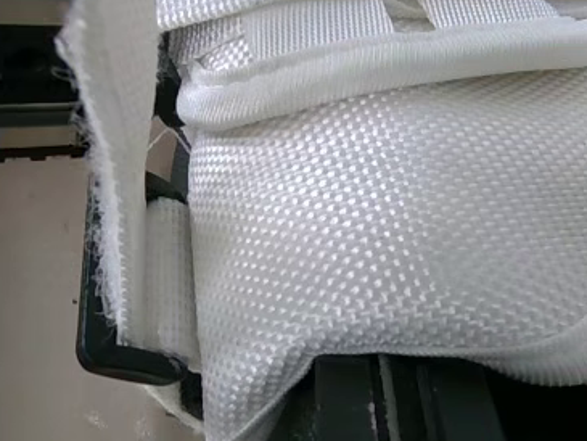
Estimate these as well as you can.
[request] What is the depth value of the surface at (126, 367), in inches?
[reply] 3.1 in
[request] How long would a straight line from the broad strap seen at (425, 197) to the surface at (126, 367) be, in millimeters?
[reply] 43 mm
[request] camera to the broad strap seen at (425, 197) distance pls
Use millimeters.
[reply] 74 mm
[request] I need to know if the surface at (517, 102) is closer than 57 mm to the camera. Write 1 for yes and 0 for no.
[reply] 0
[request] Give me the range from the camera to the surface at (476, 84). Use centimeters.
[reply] 8.8 cm
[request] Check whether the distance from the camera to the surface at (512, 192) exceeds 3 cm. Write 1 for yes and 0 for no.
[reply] 1
